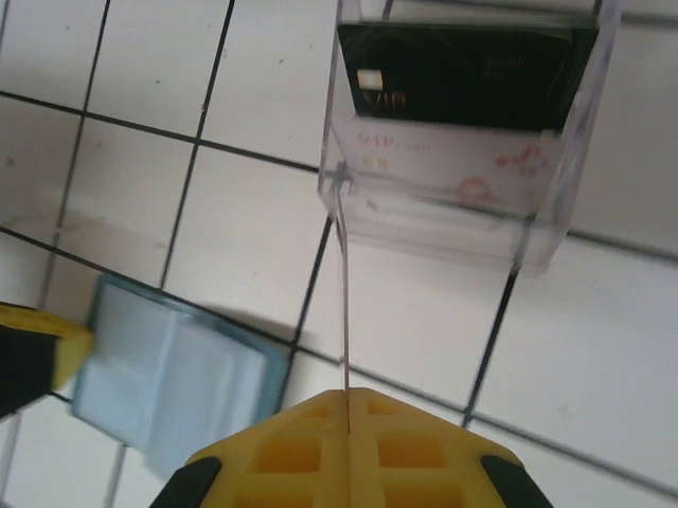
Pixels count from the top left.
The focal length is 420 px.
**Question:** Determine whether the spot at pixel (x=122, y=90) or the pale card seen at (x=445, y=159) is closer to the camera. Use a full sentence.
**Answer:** In this photo, of the spot at pixel (x=122, y=90) and the pale card seen at (x=445, y=159), the one closer to the camera is the pale card seen at (x=445, y=159).

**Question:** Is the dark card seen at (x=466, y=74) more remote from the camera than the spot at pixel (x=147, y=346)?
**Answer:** No

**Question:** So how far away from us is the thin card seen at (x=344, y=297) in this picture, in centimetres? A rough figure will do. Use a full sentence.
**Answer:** The z-distance from the camera to the thin card seen at (x=344, y=297) is 23 cm.

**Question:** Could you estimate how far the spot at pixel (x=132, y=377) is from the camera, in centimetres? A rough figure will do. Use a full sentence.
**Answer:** The spot at pixel (x=132, y=377) appears at a camera distance of 27 cm.

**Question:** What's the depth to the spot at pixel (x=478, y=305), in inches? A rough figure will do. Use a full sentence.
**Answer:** In camera coordinates, the spot at pixel (x=478, y=305) has a depth of 8 in.

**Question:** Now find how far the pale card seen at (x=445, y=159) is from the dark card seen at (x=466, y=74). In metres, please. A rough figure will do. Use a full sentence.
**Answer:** The segment joining the dark card seen at (x=466, y=74) and the pale card seen at (x=445, y=159) has a length of 0.03 m.

